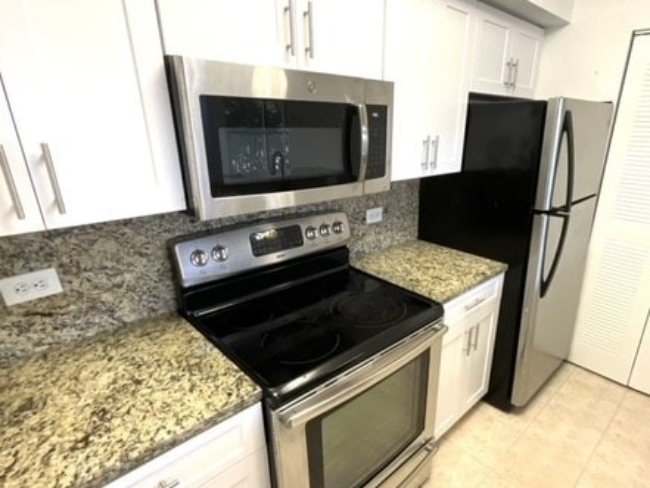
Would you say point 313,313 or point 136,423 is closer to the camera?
point 136,423

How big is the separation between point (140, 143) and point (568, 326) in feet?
7.98

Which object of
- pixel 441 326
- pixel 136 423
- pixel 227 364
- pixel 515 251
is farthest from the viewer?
pixel 515 251

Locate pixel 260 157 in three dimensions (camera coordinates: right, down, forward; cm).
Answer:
(-18, -26, 119)

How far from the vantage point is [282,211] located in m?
1.70

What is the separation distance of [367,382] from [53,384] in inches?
34.1

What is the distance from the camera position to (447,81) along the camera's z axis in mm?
1676

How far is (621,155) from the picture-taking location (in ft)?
6.39

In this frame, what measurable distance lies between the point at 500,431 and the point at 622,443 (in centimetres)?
64

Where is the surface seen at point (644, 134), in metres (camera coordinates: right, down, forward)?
(1.73, -0.59, 1.85)

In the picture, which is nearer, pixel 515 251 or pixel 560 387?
pixel 515 251

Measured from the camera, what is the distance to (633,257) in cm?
199

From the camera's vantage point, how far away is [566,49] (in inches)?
82.8

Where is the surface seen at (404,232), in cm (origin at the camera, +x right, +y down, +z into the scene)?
(49, -7, 223)

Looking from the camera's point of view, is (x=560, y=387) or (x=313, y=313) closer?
(x=313, y=313)

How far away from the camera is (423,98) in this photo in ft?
5.29

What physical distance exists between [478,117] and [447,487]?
178 centimetres

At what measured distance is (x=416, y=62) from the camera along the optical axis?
1.54 metres

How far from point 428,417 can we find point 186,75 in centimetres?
151

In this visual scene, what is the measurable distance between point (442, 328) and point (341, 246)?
0.61 meters

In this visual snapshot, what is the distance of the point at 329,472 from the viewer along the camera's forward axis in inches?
49.2

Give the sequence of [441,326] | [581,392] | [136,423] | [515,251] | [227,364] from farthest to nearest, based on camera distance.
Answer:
[581,392] > [515,251] > [441,326] > [227,364] > [136,423]

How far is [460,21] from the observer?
1.64 m
